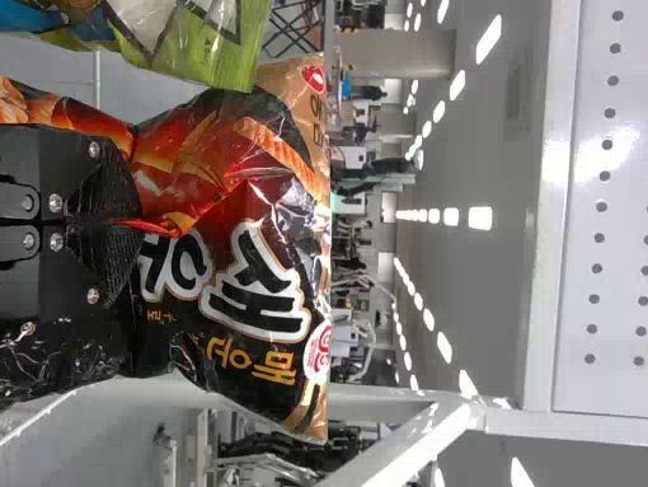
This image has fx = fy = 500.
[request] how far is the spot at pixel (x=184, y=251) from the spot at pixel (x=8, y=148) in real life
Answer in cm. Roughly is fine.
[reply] 9 cm
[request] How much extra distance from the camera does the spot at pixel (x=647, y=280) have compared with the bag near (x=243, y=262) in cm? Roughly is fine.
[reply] 8 cm
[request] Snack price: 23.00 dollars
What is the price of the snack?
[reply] 23.00 dollars
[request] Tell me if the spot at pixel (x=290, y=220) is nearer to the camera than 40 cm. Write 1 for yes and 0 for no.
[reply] 1
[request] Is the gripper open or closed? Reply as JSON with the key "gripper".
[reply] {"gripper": "closed"}
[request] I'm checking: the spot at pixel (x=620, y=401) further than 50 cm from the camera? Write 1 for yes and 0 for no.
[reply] 0
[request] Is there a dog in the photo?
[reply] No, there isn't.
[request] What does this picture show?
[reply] A black gripper holds a black and red snack bag with Korean writing in a large room with rows of ceiling lights, and the view is turned sideways.
